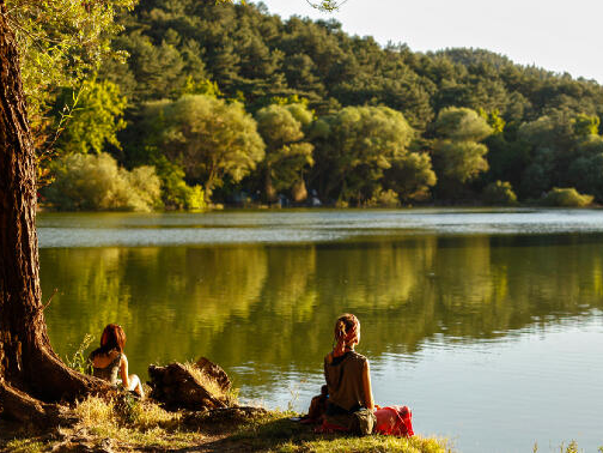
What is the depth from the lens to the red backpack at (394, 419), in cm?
721.1
